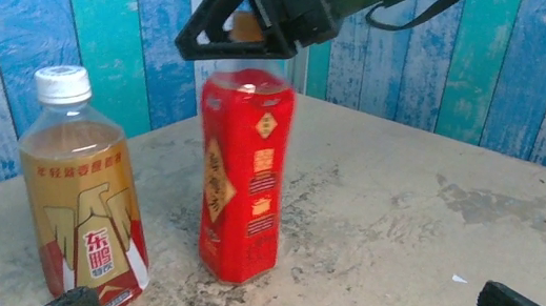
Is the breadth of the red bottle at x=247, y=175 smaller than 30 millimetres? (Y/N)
N.
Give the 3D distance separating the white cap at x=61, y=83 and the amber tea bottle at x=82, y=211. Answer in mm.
Roughly 82 millimetres in a straight line.
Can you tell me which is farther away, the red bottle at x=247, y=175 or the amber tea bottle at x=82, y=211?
The red bottle is further away.
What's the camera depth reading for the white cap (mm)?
About 245 millimetres from the camera.
